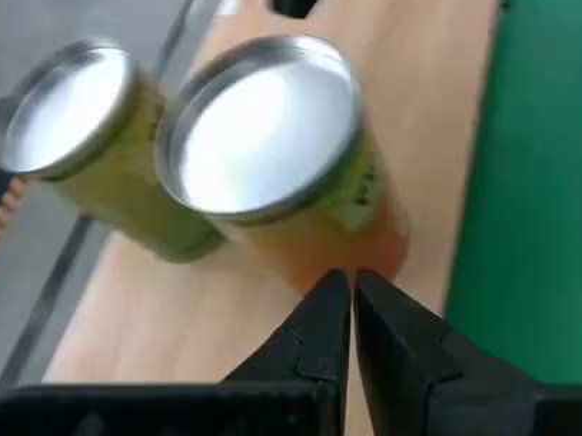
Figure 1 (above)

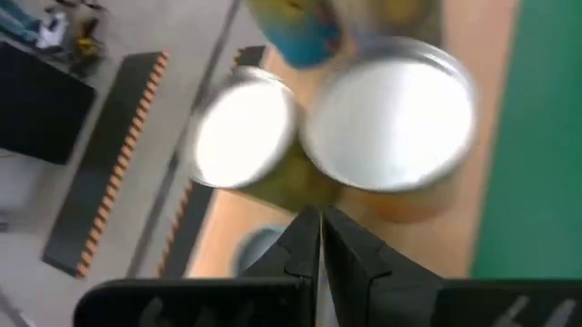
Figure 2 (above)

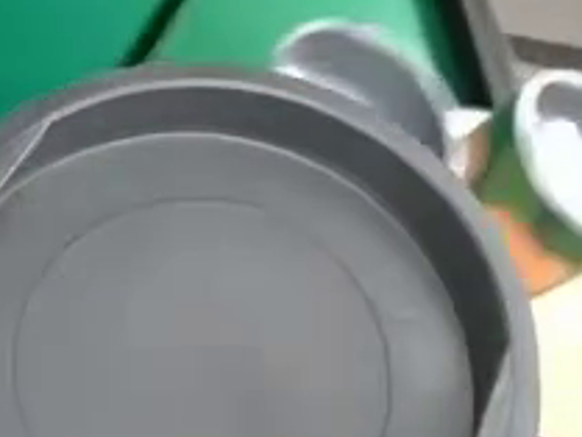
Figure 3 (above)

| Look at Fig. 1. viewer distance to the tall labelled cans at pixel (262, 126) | 14.5 cm |
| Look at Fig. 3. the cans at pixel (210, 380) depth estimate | 9.2 cm |
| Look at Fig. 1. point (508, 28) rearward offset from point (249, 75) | 13.8 cm |
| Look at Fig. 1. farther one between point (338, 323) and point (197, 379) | point (197, 379) |
